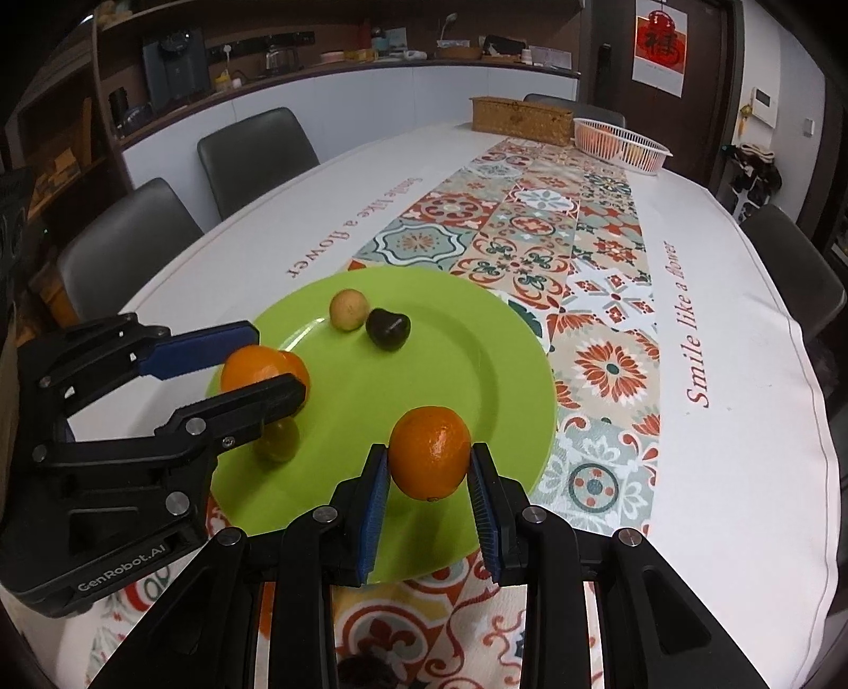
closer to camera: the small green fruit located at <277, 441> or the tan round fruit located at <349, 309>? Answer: the small green fruit
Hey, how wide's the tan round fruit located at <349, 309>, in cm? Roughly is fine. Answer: 3 cm
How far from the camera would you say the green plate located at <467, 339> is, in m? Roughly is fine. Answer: 0.21 m
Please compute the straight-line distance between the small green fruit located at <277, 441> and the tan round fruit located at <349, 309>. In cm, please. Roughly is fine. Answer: 10 cm
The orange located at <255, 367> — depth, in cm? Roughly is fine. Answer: 13 cm
